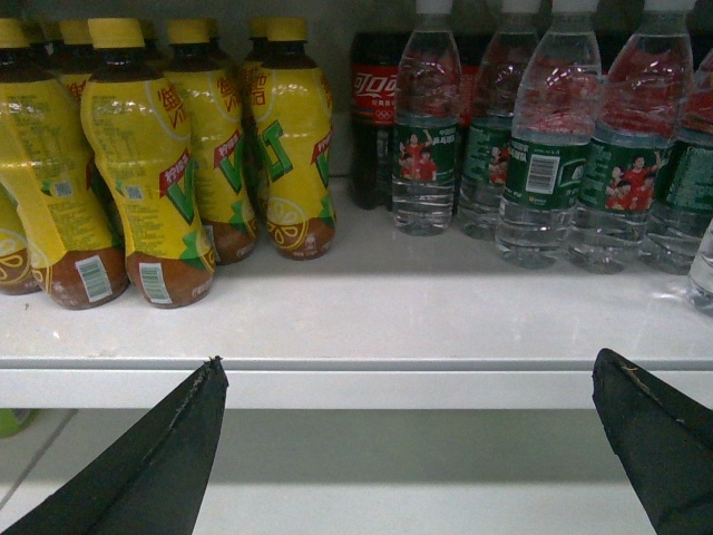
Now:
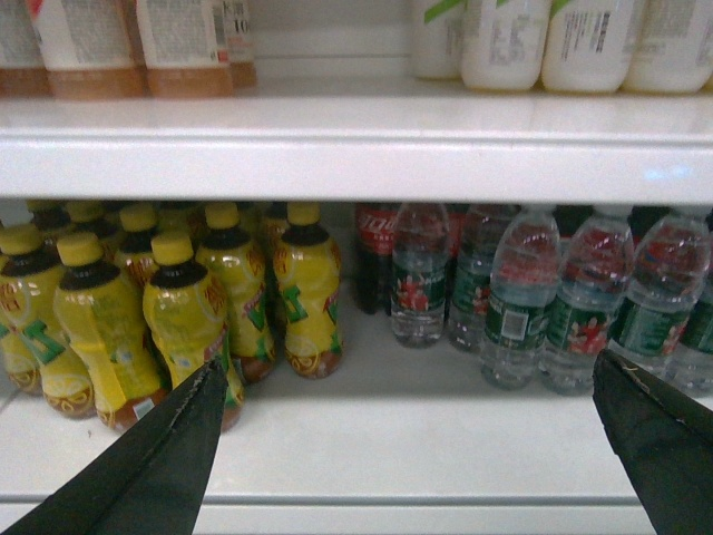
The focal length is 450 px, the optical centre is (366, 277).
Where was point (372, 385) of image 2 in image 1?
[370, 265]
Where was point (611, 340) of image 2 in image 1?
[656, 200]
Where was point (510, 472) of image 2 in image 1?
[542, 339]
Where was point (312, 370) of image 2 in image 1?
[298, 244]
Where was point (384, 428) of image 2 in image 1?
[386, 301]
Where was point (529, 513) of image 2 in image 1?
[568, 380]
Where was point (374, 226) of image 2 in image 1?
[373, 88]
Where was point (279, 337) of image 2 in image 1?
[260, 216]
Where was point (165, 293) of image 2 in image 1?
[106, 88]
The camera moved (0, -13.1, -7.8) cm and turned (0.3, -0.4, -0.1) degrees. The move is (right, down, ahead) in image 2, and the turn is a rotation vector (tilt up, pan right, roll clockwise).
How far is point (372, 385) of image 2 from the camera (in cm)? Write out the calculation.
Same point in image 1: (370, 265)
Lens distortion: small
With the camera's turn undone = (370, 265) rotated by (-0.3, 0.4, 0.1) degrees = (373, 267)
Parallax in y = 267 - 385 = -118 px
Pixels from centre = 267 - 277 = -10 px
Depth = (focal length * move down - pixels from centre * move ahead) / parallax = (450 * (-13.1) - (-10) * (-7.8)) / (-118) = (-5895 - 78) / (-118) = -5973 / (-118) = 50.6 cm
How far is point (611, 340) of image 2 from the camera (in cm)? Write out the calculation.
Same point in image 1: (656, 200)
Lens distortion: small
With the camera's turn undone = (656, 200) rotated by (-0.3, 0.4, 0.1) degrees = (660, 203)
Parallax in y = 203 - 340 = -137 px
Pixels from centre = 203 - 277 = -74 px
Depth = (focal length * move down - pixels from centre * move ahead) / parallax = (450 * (-13.1) - (-74) * (-7.8)) / (-137) = (-5895 - 577.2) / (-137) = -6472.2 / (-137) = 47.2 cm
